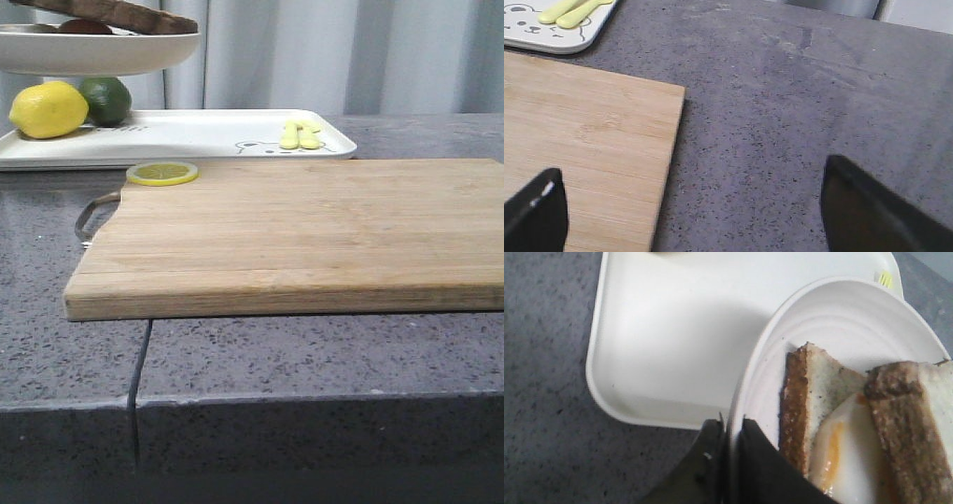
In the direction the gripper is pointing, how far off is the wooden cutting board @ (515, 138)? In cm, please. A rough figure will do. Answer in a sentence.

Moving straight along its axis, the tool tip reaches the level of the wooden cutting board @ (515, 138) after 20 cm.

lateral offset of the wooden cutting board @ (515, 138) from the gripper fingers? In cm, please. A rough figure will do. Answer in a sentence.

Taken left-right from the claw, the wooden cutting board @ (515, 138) is located 13 cm to the left.

